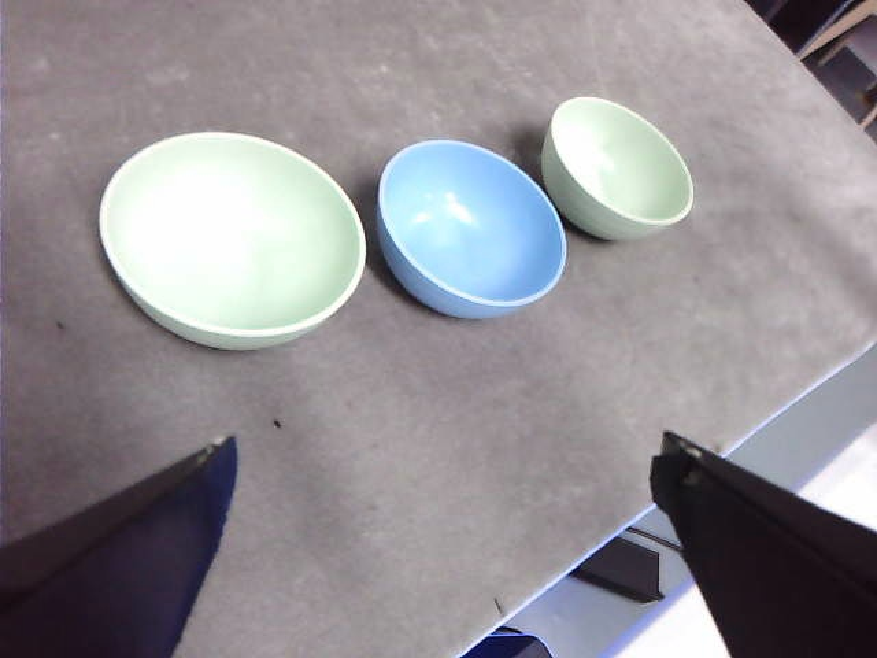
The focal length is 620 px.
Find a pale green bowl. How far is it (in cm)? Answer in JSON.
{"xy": [235, 237], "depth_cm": 39.1}
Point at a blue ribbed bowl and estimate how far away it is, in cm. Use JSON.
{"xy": [469, 226], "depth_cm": 47.4}
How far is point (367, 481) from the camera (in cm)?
35.3
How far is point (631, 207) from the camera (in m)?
0.567
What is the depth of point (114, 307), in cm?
35.0
